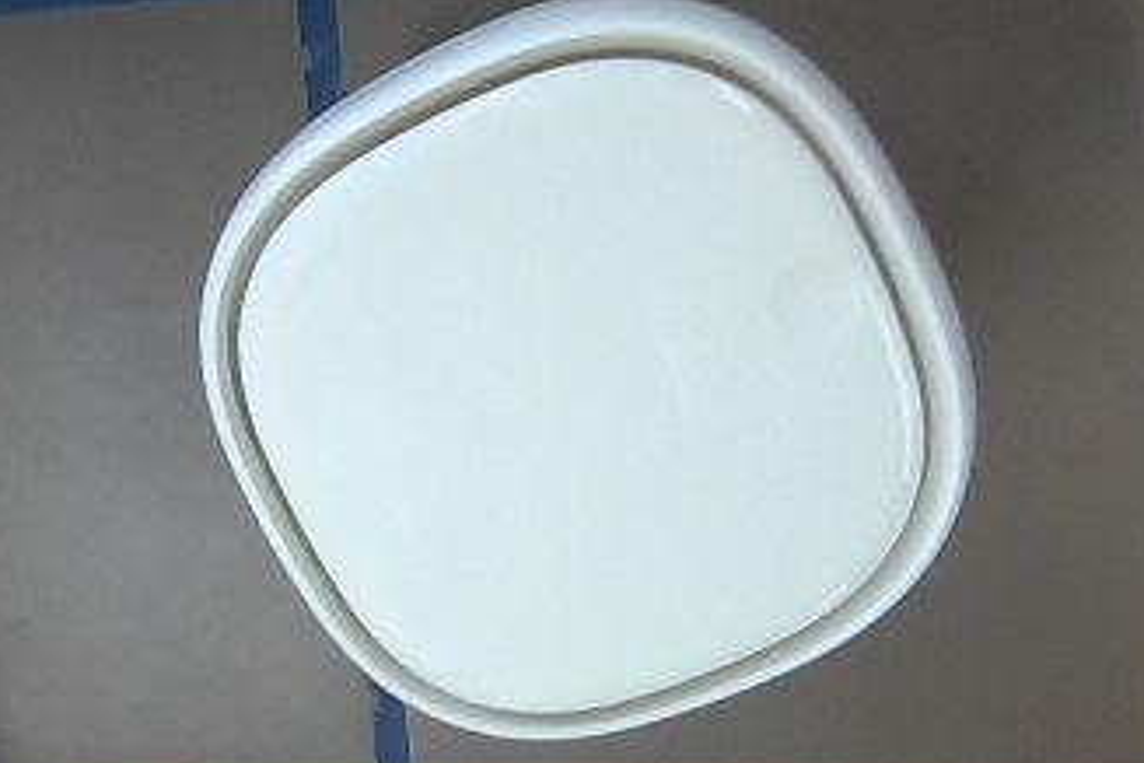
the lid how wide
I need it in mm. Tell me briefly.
Just about 129 millimeters.
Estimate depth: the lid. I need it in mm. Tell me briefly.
288 millimeters from the camera.
